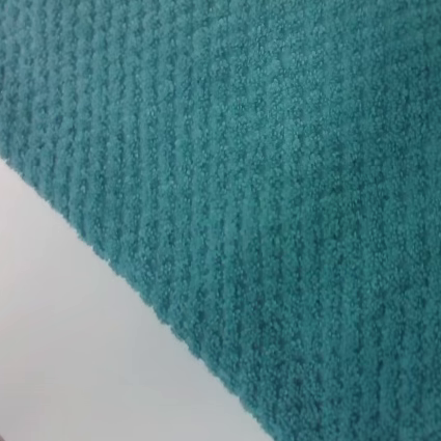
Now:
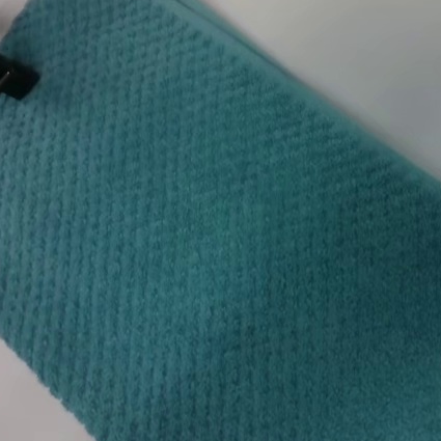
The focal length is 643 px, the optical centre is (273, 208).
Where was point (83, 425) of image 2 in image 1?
[137, 293]
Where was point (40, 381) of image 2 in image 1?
[81, 237]
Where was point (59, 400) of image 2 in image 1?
[106, 260]
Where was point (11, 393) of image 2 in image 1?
[47, 253]
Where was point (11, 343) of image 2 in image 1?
[42, 190]
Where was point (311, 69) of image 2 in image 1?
out of view
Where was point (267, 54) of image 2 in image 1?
out of view
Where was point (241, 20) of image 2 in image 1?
out of view
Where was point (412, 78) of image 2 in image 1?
out of view
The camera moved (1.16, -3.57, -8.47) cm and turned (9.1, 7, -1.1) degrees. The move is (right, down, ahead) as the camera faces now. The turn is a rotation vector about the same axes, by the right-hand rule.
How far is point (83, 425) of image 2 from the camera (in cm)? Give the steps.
Match in image 1: (137, 293)
Lens distortion: small
Without the rotation = (137, 293) rotated by (-9.1, -7, 1.1) degrees = (43, 402)
Disparity in x = 43 - 83 = -40 px
Pixels from centre = 43 - 273 = -230 px
Depth = (focal length * move right - pixels from centre * move ahead) / disparity = (643 * 1.16 - (-230) * (-8.47)) / (-40) = (745.88 - 1948.1) / (-40) = -1202.22 / (-40) = 30.1 cm
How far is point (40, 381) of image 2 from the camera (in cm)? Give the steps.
Match in image 1: (81, 237)
Lens distortion: small
Without the rotation = (81, 237) rotated by (-9.1, -7, 1.1) degrees = (-15, 340)
Disparity in x = -15 - 40 = -55 px
Pixels from centre = -15 - 273 = -288 px
Depth = (focal length * move right - pixels from centre * move ahead) / disparity = (643 * 1.16 - (-288) * (-8.47)) / (-55) = (745.88 - 2439.36) / (-55) = -1693.48 / (-55) = 30.8 cm
